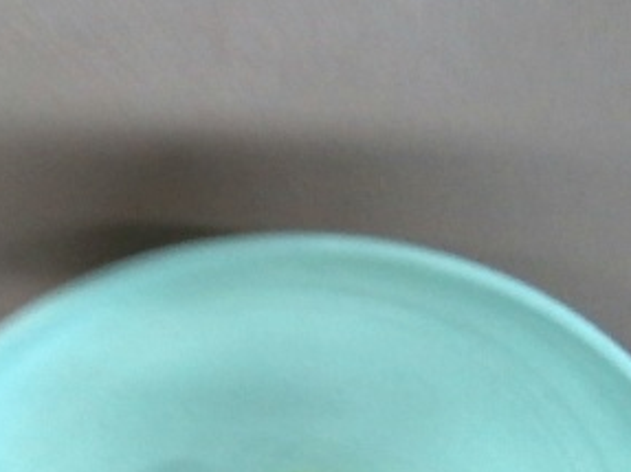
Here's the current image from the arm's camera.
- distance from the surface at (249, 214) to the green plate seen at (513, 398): 7.0 centimetres.
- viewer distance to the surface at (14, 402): 17.5 centimetres.
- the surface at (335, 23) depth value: 18.1 centimetres.
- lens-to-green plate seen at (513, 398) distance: 19.2 centimetres.
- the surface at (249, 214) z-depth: 18.6 centimetres.
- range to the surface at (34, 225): 18.1 centimetres.
